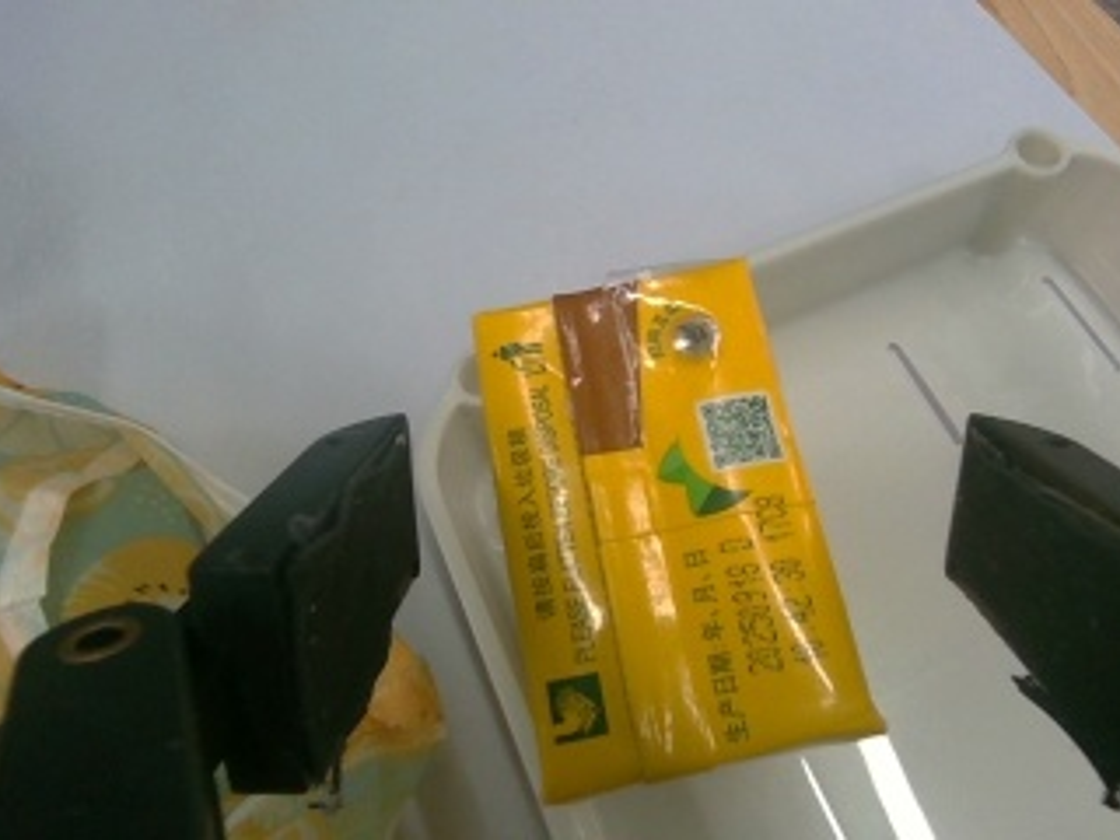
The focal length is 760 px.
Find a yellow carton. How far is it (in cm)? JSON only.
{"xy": [687, 649], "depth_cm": 8.8}
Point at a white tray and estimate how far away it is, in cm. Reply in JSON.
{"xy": [1034, 295], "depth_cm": 22.8}
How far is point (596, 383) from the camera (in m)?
0.099
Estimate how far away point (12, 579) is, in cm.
14.9
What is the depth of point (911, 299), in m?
0.228
